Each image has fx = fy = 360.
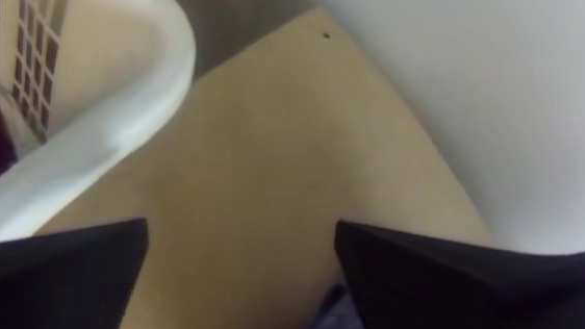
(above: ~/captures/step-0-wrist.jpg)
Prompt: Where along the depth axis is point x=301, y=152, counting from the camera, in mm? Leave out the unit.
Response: 204

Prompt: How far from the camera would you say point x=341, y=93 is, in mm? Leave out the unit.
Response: 248

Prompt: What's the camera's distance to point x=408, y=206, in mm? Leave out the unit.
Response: 248

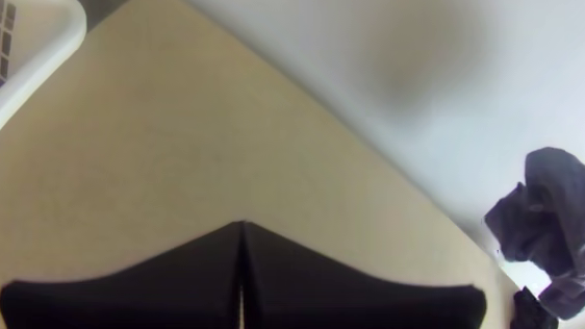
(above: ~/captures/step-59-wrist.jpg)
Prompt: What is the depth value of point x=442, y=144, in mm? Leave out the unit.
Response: 679

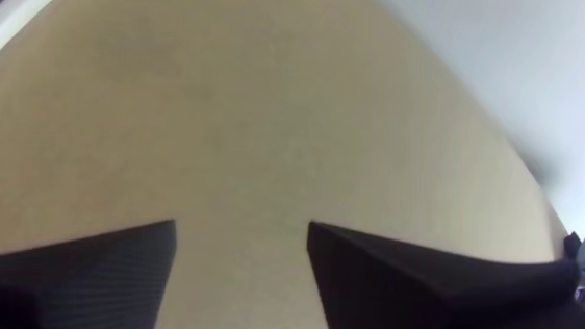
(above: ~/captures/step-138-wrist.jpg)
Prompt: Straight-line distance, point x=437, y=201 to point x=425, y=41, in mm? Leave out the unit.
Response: 360

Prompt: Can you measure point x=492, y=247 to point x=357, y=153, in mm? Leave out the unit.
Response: 279

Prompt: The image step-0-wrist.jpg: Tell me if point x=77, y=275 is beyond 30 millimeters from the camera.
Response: Yep.

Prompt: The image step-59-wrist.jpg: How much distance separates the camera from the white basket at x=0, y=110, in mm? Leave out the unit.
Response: 199

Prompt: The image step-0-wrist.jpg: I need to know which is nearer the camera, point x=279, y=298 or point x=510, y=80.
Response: point x=279, y=298

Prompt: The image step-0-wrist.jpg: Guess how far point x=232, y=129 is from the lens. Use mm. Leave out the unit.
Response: 181

